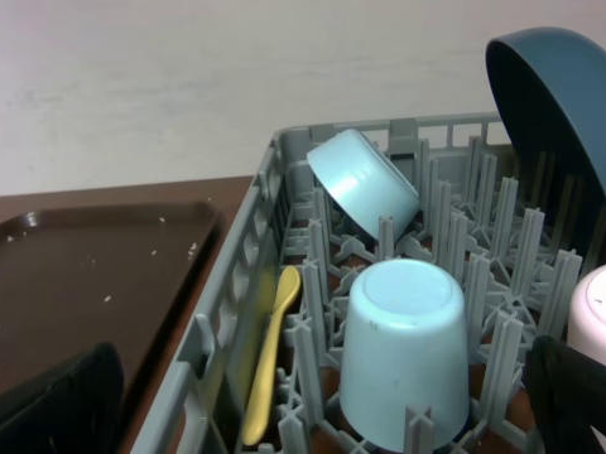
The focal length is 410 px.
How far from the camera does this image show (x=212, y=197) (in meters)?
0.574

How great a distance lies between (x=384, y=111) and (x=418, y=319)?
0.438 metres

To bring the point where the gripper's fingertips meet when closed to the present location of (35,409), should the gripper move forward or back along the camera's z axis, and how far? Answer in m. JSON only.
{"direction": "back", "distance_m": 0.025}

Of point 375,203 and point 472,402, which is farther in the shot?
point 375,203

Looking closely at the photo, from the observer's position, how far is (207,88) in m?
0.564

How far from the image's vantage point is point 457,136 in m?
0.490

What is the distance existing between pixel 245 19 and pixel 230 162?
19.7 centimetres

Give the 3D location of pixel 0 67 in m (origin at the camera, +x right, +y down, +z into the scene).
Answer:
(-0.411, -0.217, 0.564)

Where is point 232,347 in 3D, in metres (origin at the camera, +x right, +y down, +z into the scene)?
(-0.043, 0.075, 0.255)

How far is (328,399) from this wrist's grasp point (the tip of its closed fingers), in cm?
18.5

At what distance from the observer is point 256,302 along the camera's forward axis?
313 millimetres

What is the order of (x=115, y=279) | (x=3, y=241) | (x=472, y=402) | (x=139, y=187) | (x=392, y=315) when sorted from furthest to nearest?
(x=139, y=187) → (x=3, y=241) → (x=115, y=279) → (x=472, y=402) → (x=392, y=315)

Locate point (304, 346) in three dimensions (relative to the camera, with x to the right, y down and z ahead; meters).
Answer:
(0.001, 0.064, 0.220)

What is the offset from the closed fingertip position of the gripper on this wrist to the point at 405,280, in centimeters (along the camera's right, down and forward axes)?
(5.0, -0.7, 11.5)

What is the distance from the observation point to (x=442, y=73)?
540mm

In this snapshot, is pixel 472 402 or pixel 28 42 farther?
pixel 28 42

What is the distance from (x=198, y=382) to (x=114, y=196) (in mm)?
486

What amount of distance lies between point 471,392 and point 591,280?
0.124m

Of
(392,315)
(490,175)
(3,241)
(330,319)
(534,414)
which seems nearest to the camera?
(534,414)

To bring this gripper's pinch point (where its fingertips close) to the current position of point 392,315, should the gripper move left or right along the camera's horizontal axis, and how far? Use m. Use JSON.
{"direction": "right", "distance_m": 0.039}

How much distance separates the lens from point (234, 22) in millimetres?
520

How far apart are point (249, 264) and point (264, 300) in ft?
0.119

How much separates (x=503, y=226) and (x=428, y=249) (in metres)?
0.075

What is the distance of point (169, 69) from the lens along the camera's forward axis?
55.4cm

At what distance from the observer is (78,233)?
51.9cm

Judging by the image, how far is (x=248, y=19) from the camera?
20.42 inches

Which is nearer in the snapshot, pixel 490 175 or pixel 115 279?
pixel 490 175
